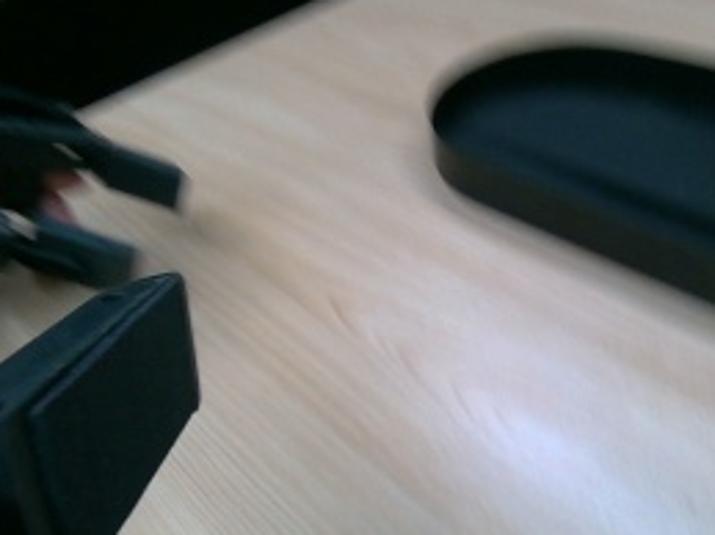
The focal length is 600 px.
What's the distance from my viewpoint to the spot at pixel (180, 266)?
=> approx. 0.322 m
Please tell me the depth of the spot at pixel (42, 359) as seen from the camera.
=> approx. 0.069 m
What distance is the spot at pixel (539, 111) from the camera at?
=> approx. 0.364 m
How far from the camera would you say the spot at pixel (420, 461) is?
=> approx. 0.210 m
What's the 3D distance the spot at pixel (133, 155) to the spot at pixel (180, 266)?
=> approx. 0.059 m
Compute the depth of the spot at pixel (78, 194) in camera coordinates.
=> approx. 0.393 m
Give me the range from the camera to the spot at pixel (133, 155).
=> approx. 0.299 m
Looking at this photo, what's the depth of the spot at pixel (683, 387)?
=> approx. 0.208 m
